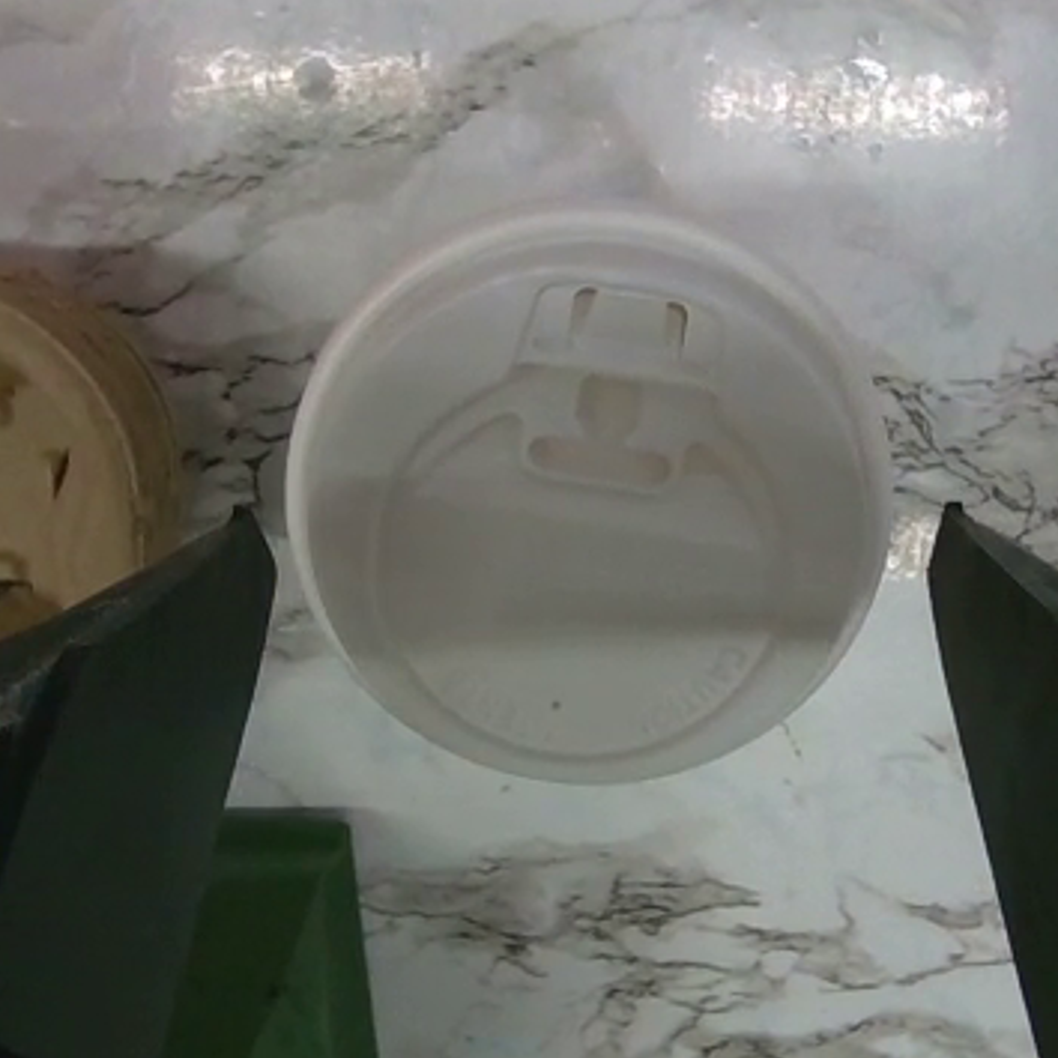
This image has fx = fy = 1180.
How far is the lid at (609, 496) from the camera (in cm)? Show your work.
True size: about 8.4 cm
Endpoints: (291, 496), (886, 496)
Size in pixels = 886 - 291 = 595 px
Distance = focal length * true size / size in pixels = 1180 * 8.4 / 595 = 16.7 cm
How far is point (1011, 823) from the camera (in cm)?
12.1
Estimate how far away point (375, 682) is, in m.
0.17
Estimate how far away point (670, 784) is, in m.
0.30
